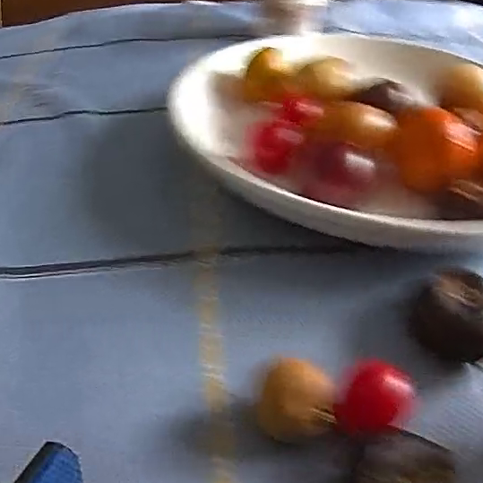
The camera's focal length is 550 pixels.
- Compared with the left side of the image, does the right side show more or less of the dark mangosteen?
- More.
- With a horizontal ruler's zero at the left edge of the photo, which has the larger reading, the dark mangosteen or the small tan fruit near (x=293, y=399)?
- The dark mangosteen.
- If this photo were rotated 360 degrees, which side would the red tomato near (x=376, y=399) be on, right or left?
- Right.
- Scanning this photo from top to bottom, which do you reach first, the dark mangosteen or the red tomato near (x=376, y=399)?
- The dark mangosteen.
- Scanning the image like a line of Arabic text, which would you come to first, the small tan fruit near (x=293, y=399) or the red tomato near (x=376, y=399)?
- The red tomato.
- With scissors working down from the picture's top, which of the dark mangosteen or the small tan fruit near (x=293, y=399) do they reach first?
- The dark mangosteen.
